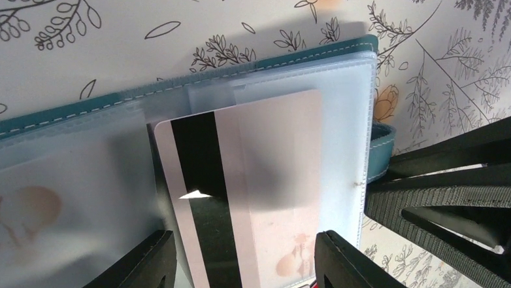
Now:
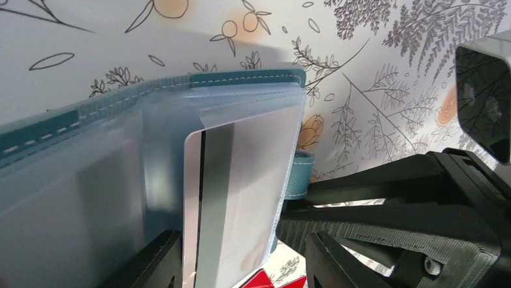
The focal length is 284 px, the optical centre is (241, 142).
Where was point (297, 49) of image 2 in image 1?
[373, 14]
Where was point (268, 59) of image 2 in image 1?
[346, 25]
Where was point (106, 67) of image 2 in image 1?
[206, 34]
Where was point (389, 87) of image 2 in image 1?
[462, 54]
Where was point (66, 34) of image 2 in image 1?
[174, 3]
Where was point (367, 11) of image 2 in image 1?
out of view
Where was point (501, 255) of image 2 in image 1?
out of view
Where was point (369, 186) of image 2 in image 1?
[460, 153]
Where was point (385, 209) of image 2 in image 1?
[490, 170]
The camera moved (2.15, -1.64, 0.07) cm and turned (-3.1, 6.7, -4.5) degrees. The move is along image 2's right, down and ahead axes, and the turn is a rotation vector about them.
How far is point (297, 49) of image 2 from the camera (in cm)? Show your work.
In image 1: (373, 14)
Lens distortion: small
Without the rotation = (373, 14) rotated by (3.1, -6.7, 4.5) degrees = (347, 11)
Parallax in x = 347 − 297 = 50 px
Pixels from centre = 347 − 241 = 106 px
Depth = (focal length × move right − pixels from centre × move ahead) / parallax = (284 × 2.15 − 106 × 0.07) / 50 = (610.6 − 7.42) / 50 = 603.18 / 50 = 12.1 cm
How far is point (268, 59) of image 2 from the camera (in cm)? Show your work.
In image 1: (346, 25)
Lens distortion: small
Without the rotation = (346, 25) rotated by (3.1, -6.7, 4.5) degrees = (321, 19)
Parallax in x = 321 − 268 = 53 px
Pixels from centre = 321 − 241 = 80 px
Depth = (focal length × move right − pixels from centre × move ahead) / parallax = (284 × 2.15 − 80 × 0.07) / 53 = (610.6 − 5.6) / 53 = 605 / 53 = 11.4 cm
